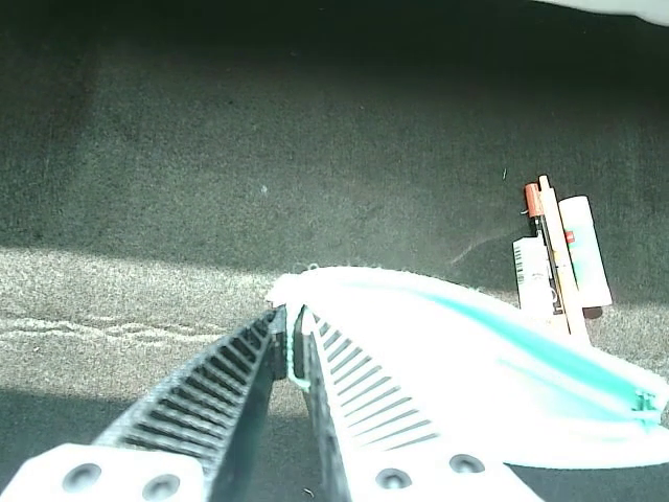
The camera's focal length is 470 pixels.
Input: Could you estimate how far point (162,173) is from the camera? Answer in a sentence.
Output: Point (162,173) is at a depth of 0.286 m.
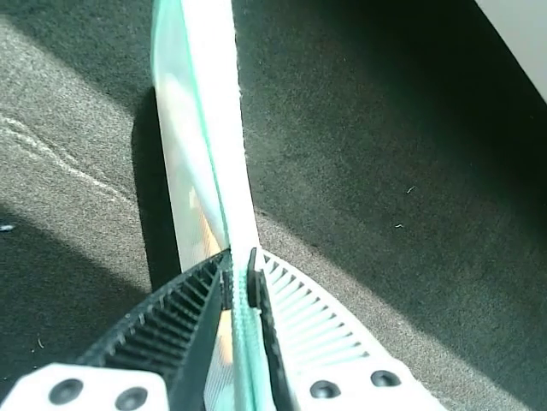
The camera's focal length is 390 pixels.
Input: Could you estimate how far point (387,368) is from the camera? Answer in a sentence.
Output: Point (387,368) is at a depth of 0.080 m.
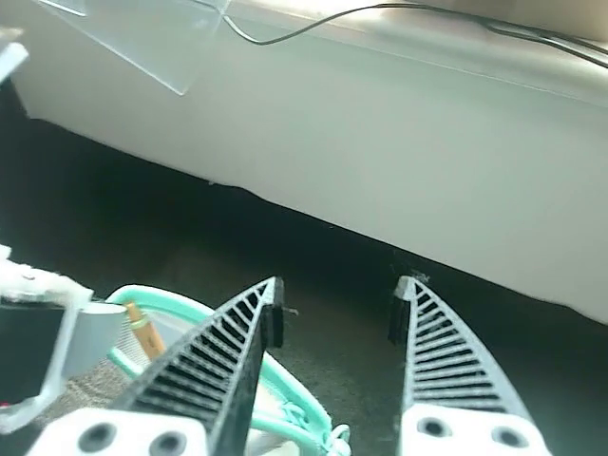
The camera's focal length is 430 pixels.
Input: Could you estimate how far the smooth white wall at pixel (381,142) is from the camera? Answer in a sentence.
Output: The smooth white wall at pixel (381,142) is at a depth of 0.416 m.
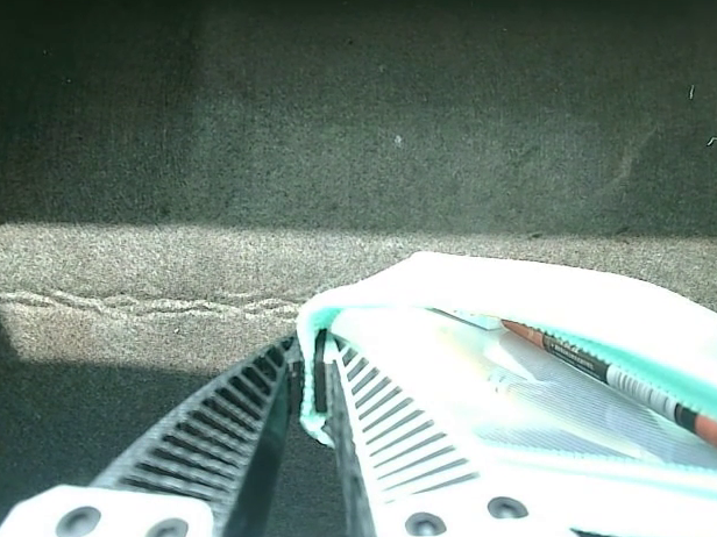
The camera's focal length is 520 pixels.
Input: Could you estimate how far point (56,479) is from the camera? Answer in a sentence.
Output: Point (56,479) is at a depth of 0.273 m.
